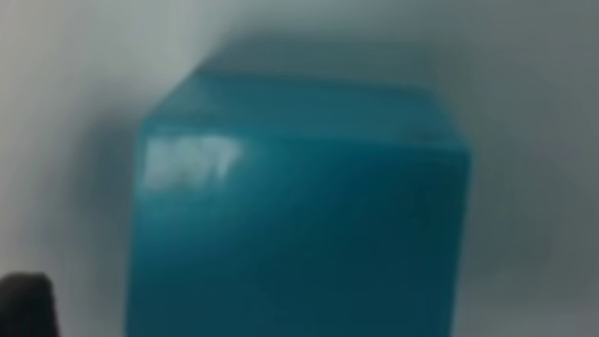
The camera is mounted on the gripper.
Q: What's the distance between the gripper's fingertips and the blue block?
A: about 2.9 centimeters
